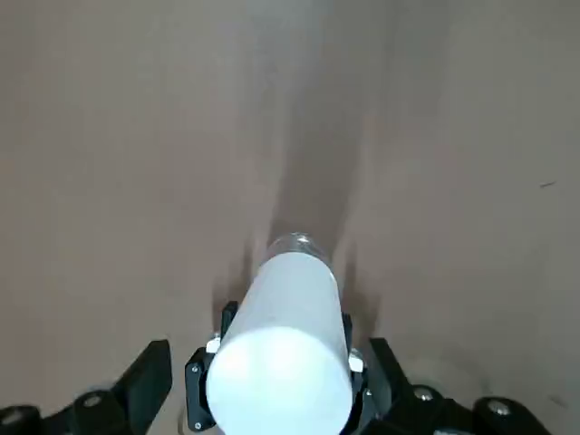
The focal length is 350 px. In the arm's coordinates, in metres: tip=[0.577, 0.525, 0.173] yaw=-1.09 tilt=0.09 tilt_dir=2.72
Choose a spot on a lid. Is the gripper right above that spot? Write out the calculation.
Lid: at (281, 362)
Spot straight below the gripper: (272, 341)
Offset right in the picture ≈ 0.006 m
Offset up in the picture ≈ 0.005 m (measured in the arm's xy plane; from this camera angle, the point appears below the landing spot)
Picture right, in the arm's axes = (cos(yaw), sin(yaw)) = (cos(-1.09), sin(-1.09)) = (0.462, -0.887)
Picture up, in the arm's axes = (-sin(yaw), cos(yaw)) = (0.887, 0.462)
Move = offset right × picture right + offset up × picture up = 0.006 × (0.462, -0.887) + 0.005 × (0.887, 0.462) = (0.007, -0.003) m
New position = tip + move = (0.577, 0.525) + (0.007, -0.003) = (0.584, 0.522) m
Distance to move = √(0.007² + (-0.003)²) = 0.008 m
Lined up (within 0.02 m)? 0.008 < 0.02, so yes
